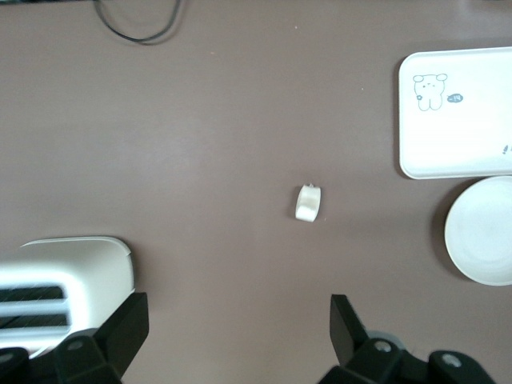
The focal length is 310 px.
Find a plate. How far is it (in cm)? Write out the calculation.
Position in the image: (478, 220)
Endpoints: (478, 182), (478, 282)
Span in the image = 282 - 182 = 100 px
Physical span ≈ 18.4 cm
Distance = focal length * physical span / span in the image = 310 * 18.4 / 100 = 57.0 cm
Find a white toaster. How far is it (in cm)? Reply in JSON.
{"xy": [62, 286], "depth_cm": 43.7}
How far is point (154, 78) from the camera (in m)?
0.563
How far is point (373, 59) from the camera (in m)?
0.550
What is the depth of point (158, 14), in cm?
55.1
